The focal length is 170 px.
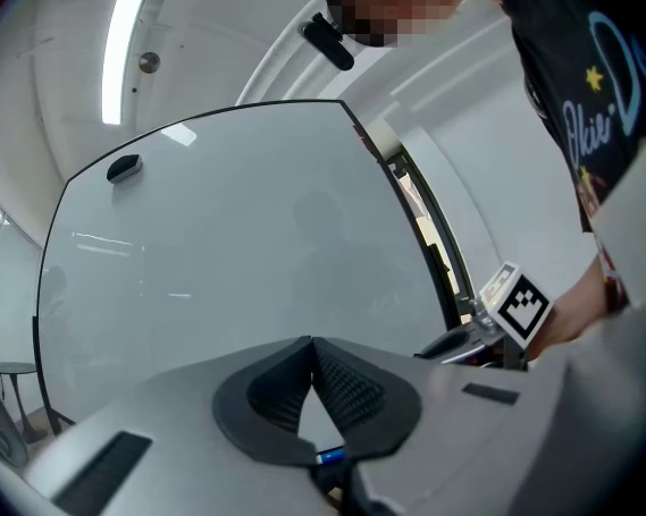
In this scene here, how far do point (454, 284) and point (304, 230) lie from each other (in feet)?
2.705

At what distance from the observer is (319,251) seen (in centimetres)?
30.7

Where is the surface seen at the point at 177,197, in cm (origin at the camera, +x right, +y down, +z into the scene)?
(-31.8, -13.2, 29.0)

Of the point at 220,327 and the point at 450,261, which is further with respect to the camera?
the point at 450,261

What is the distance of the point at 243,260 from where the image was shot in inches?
11.06

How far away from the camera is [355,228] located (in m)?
0.332

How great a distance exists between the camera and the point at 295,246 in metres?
0.303

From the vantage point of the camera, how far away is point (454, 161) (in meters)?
0.512

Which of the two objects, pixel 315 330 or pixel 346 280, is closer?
pixel 315 330

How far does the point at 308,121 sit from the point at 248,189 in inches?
11.55

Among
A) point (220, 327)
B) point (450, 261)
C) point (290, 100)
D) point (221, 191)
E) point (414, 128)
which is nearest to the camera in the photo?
point (220, 327)

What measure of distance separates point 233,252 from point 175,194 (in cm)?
21.5

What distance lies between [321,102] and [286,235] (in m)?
0.517

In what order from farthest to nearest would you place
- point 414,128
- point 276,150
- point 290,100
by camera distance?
point 414,128 → point 290,100 → point 276,150

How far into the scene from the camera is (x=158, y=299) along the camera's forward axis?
0.232 meters

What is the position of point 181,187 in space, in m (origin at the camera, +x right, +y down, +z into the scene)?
(-0.320, -0.160, 0.298)

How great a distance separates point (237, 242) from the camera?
0.288 meters

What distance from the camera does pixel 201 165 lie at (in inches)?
12.67

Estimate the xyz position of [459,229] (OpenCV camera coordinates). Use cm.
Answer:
(46.1, -9.2, 49.6)

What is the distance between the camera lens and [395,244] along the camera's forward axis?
0.336m

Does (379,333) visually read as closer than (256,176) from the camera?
Yes

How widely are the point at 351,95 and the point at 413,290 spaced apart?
0.996 m

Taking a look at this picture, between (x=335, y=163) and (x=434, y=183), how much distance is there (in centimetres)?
41.9
